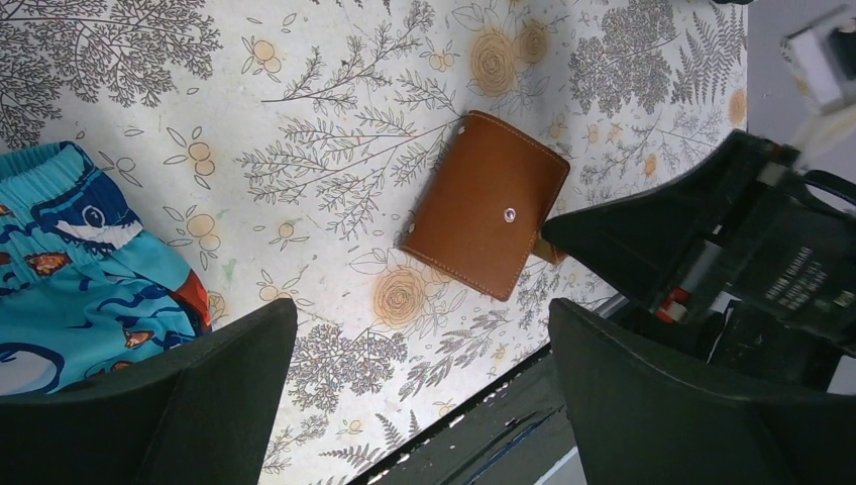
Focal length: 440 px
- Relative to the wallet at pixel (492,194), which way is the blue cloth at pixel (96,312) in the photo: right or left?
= left
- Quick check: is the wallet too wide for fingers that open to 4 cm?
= yes
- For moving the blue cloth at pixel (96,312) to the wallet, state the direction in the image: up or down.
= up
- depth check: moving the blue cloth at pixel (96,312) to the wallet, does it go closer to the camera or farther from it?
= farther
